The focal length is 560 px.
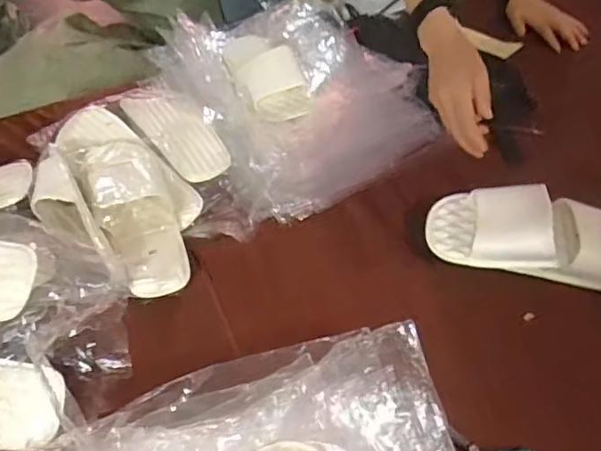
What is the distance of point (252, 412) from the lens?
53.9 cm

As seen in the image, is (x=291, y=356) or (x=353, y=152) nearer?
(x=291, y=356)

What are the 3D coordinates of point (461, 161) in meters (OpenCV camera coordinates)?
(0.235, -0.093, 0.842)

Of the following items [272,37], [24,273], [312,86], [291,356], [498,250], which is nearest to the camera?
[24,273]

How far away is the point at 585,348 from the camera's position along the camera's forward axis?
658mm

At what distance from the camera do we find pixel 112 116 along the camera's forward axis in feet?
2.65

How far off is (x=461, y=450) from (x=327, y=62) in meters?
0.65

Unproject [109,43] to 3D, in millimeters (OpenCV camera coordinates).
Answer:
(-520, -497, 1513)

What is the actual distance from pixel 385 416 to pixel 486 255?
0.25 meters

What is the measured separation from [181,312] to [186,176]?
186 millimetres

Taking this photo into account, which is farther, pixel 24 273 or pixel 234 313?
pixel 234 313

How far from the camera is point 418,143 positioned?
85.9 cm

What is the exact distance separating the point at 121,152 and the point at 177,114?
12.3 cm

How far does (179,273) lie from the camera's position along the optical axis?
0.67 metres

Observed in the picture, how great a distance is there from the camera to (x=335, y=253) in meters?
0.76

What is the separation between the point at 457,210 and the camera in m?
0.75

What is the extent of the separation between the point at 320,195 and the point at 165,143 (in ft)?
0.75

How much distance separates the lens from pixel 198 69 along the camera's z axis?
0.90m

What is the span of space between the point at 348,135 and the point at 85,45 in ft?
3.24

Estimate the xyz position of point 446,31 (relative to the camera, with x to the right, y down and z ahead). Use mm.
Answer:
(188, -251, 743)

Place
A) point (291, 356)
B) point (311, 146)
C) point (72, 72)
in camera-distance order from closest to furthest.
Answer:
point (291, 356) → point (311, 146) → point (72, 72)

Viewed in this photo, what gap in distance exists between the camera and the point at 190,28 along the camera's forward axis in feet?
3.22

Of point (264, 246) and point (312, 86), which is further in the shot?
point (312, 86)
